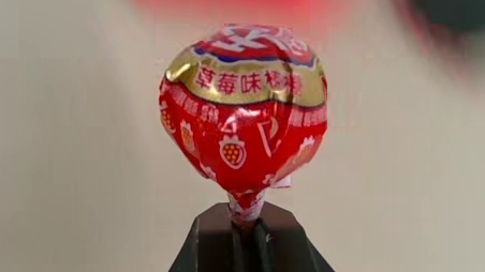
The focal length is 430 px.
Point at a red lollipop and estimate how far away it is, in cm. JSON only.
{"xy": [244, 109], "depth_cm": 7.0}
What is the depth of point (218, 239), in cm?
7.7
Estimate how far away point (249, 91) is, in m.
0.071
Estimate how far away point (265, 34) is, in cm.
7.9
